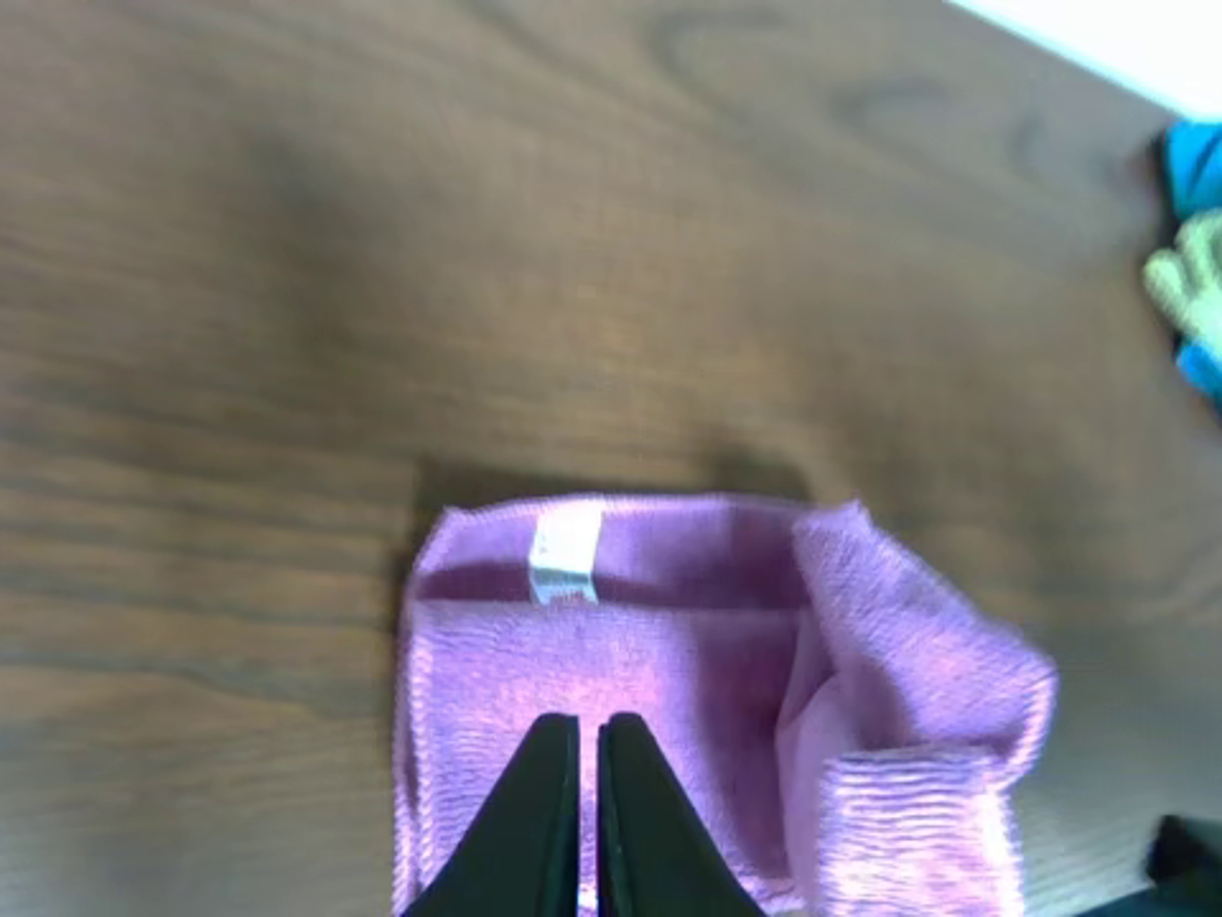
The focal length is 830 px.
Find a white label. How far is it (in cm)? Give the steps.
Location: (566, 526)
Endpoints: (530, 554), (594, 554)
Size in pixels = 594 - 530 = 64 px
Actual size ≈ 2.0 cm
Depth = focal length · actual size / size in pixels = 830 · 2.0 / 64 = 25.9 cm
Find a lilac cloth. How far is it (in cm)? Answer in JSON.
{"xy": [843, 701], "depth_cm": 20.5}
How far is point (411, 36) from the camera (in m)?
0.269
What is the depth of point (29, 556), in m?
0.183
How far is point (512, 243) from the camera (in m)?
0.269
